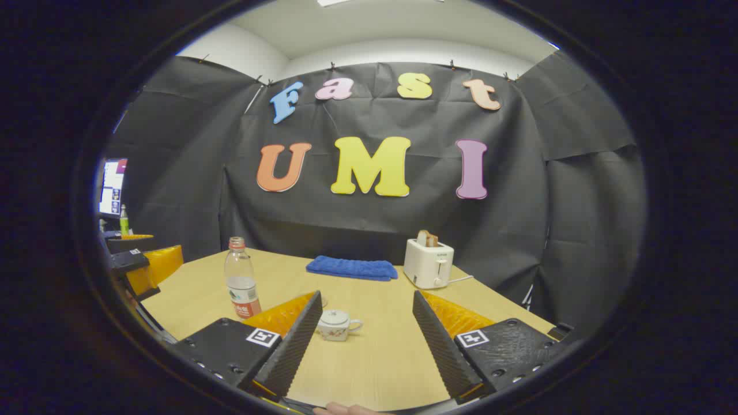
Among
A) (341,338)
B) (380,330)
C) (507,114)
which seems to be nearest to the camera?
(341,338)

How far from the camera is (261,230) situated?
0.872 metres

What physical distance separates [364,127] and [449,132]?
1.352 ft

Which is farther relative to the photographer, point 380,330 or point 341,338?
point 380,330

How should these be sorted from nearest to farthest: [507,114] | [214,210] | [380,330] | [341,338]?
[341,338]
[380,330]
[507,114]
[214,210]

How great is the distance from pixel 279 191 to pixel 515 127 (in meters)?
1.316

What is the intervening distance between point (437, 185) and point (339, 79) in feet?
3.117

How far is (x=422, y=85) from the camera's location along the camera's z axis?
0.783 meters

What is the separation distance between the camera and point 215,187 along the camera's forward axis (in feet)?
2.702

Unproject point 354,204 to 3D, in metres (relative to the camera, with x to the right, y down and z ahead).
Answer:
(-0.074, -0.036, 0.816)

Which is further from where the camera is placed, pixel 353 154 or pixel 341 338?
pixel 353 154

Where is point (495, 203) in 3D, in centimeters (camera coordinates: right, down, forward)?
(56.5, -4.3, 69.8)

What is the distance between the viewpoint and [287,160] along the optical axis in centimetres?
87.2

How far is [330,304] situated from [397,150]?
2.416 feet

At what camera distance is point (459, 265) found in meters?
0.763

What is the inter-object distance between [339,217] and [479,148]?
741 mm

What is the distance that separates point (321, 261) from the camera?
0.750m

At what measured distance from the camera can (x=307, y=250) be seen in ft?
2.772

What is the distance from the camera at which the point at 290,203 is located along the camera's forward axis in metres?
0.846

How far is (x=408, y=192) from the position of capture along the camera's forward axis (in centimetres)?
77.9

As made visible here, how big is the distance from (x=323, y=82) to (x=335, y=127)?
46.3cm

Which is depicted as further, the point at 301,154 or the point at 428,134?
the point at 301,154

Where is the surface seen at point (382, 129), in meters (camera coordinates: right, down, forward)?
(0.056, -0.451, 0.804)
